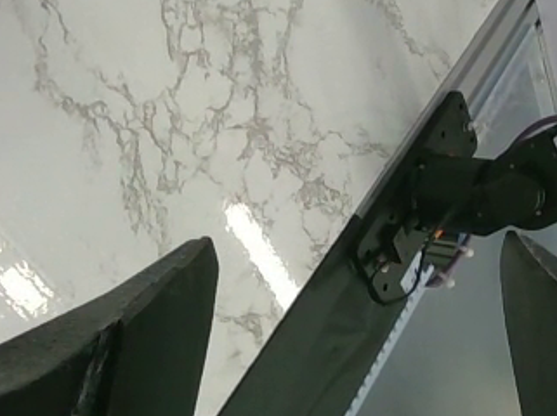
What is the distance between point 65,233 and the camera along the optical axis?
340 mm

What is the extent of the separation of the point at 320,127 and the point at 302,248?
0.09m

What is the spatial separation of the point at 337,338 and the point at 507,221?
6.00 inches

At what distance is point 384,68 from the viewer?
0.52 metres

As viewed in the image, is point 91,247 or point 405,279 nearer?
point 91,247

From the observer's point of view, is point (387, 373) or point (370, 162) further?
point (387, 373)

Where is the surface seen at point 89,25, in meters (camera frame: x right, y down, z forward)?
(-0.090, -0.088, 0.334)

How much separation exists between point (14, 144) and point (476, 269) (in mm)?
488

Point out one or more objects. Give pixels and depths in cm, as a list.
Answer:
- bench (144, 7): 35.6 cm

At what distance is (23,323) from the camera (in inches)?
13.04

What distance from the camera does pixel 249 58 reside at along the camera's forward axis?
414 mm

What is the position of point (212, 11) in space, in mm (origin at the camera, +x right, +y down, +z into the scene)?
(-37, -112, 388)

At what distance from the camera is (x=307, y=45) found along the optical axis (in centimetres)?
45.2

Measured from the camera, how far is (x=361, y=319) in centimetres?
53.1

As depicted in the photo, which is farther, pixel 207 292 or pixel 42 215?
pixel 42 215

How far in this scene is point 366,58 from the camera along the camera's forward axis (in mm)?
503

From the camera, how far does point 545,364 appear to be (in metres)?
0.11

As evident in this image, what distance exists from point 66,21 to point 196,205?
12.4cm
